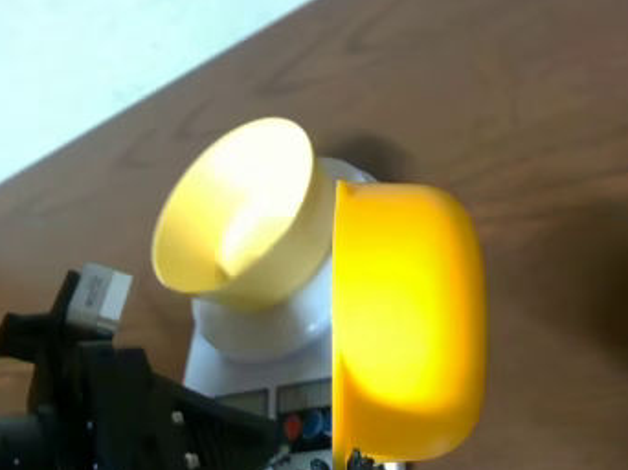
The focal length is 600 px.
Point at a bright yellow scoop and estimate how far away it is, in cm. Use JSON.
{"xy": [408, 263], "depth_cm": 11.2}
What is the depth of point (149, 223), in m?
0.555
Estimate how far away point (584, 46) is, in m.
0.362
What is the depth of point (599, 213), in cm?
30.3
